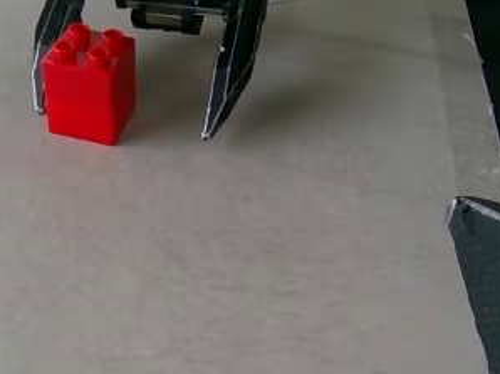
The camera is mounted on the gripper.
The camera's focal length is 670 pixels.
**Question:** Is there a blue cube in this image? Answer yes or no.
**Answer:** No

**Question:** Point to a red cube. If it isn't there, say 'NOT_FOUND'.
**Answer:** 91,88

